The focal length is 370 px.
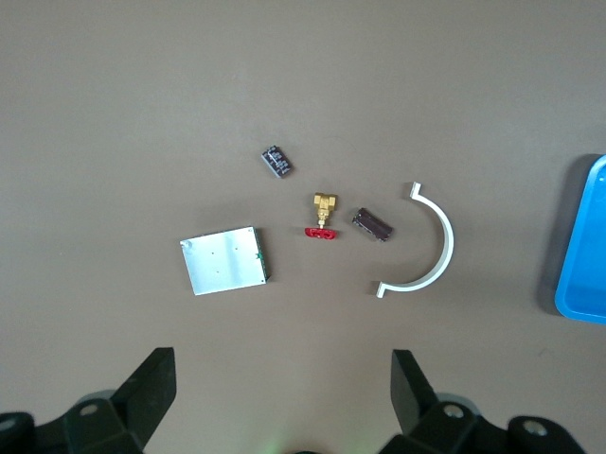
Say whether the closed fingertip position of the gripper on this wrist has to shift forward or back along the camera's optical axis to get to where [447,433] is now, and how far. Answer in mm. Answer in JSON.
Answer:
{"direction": "back", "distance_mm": 69}

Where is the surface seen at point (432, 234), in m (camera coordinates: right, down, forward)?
(0.209, 0.005, 0.608)

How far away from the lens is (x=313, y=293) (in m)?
0.65

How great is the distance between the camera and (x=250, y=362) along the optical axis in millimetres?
682

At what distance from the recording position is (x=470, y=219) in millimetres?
597

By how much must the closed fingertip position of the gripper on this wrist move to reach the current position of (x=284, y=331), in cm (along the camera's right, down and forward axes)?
(-2.9, 12.0, 50.0)

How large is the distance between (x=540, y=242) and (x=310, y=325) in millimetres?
408

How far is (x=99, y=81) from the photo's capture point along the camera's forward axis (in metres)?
0.62

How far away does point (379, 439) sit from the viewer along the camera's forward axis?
0.68 meters

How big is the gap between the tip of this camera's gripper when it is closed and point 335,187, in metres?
0.47

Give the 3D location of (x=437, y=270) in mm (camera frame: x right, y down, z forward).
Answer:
(214, 65, 594)

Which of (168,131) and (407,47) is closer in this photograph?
(407,47)

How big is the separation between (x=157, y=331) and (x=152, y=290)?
8.0cm

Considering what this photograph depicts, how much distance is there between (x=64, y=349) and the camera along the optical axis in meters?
0.72

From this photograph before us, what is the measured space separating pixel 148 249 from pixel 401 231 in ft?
1.47

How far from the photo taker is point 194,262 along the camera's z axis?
62.1cm

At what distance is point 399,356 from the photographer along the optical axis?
0.484 ft

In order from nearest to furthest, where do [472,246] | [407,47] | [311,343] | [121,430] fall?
[121,430] < [407,47] < [472,246] < [311,343]

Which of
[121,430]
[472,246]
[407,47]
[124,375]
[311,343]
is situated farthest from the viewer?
[124,375]

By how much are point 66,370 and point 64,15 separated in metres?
0.65

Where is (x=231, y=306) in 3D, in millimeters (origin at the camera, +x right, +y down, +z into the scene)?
(-135, 138, 667)

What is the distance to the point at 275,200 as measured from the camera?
0.63m

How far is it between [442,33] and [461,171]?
21.3 centimetres

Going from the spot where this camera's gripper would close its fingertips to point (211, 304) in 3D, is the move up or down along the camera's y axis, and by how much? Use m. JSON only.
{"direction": "down", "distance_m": 0.071}

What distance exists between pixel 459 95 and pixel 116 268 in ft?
2.17

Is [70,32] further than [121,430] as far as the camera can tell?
Yes

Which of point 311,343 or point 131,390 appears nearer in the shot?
point 131,390
